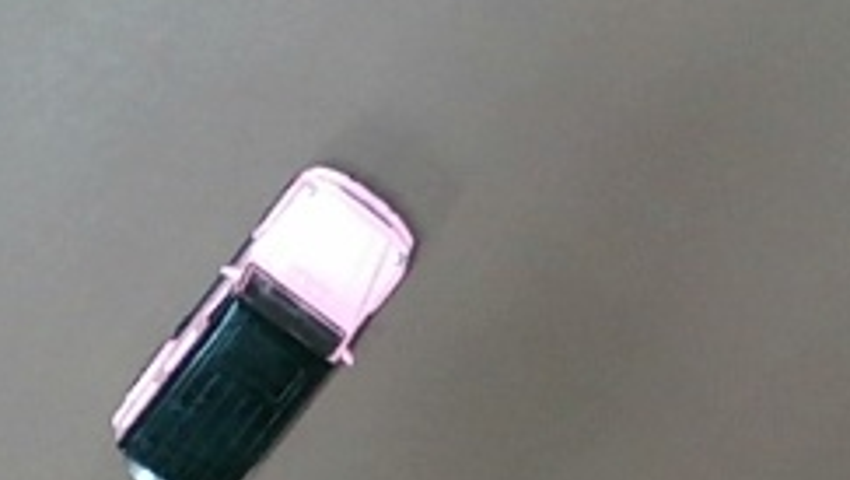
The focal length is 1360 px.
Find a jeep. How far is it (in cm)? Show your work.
Location: (264, 341)
Edge pixels: (204, 295), (323, 388)
Span in the image = sqrt((323 - 204)**2 + (388 - 295)**2) = 151 px
Real span ~ 5.4 cm
Distance from the camera = focal length * real span / span in the image = 1360 * 5.4 / 151 = 48.6 cm
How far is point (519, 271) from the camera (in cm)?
51.2
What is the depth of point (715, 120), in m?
0.50
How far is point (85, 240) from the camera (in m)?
0.49
